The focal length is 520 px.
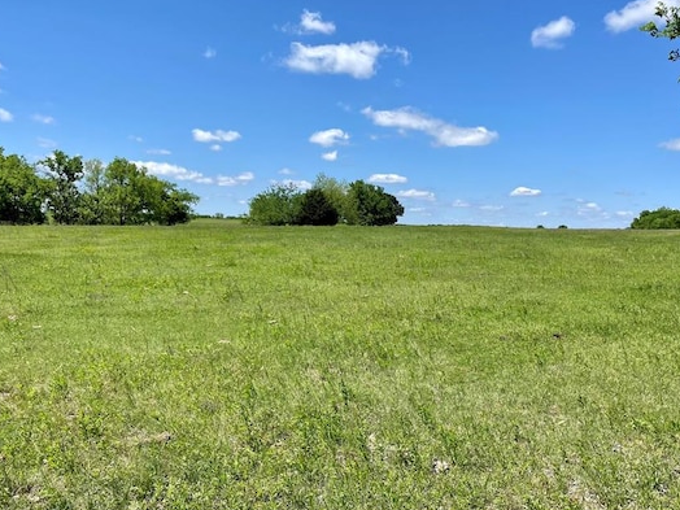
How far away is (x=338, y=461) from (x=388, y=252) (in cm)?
1868

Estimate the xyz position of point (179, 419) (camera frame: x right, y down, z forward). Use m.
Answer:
(-1.81, 1.86, 6.01)

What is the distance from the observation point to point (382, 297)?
43.8 ft

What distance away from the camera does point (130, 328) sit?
33.9 feet

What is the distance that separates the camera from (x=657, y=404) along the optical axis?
6268 millimetres

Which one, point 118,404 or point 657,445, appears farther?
point 118,404

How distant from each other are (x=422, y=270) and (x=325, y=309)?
7129 mm

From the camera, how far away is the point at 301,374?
7486 mm

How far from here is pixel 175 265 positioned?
63.8 feet

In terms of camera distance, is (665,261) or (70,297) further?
(665,261)

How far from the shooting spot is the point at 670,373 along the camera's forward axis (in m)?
7.37

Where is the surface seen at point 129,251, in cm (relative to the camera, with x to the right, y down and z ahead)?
(-953, -20, 2386)

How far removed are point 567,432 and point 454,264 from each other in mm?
14522

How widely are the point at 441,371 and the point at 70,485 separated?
15.8 feet

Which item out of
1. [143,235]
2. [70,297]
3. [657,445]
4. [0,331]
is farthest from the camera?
[143,235]

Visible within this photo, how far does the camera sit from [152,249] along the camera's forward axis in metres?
24.3

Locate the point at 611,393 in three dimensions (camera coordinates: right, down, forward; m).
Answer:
(3.49, 1.78, 6.64)

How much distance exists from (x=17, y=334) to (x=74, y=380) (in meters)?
3.45

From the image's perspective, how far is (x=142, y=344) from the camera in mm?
9184

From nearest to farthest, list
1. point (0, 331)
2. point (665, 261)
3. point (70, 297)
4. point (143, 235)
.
1. point (0, 331)
2. point (70, 297)
3. point (665, 261)
4. point (143, 235)

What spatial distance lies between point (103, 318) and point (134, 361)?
360cm

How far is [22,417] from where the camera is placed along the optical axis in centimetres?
614

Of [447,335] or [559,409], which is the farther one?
[447,335]
